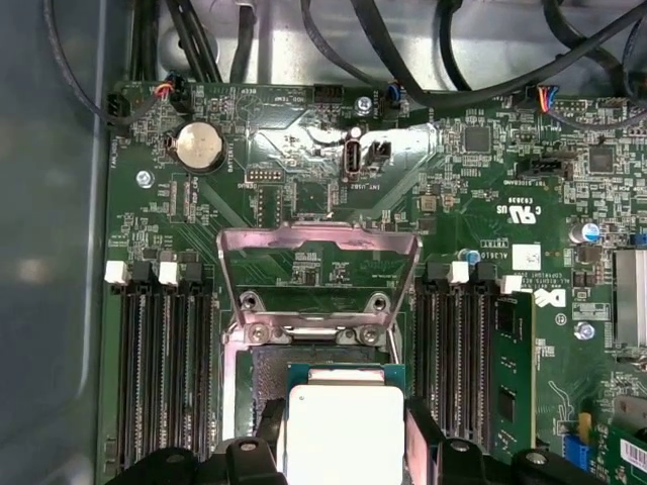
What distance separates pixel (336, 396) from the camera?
14.7 cm

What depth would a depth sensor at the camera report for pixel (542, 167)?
17.1 cm

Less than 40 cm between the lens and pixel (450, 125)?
yes

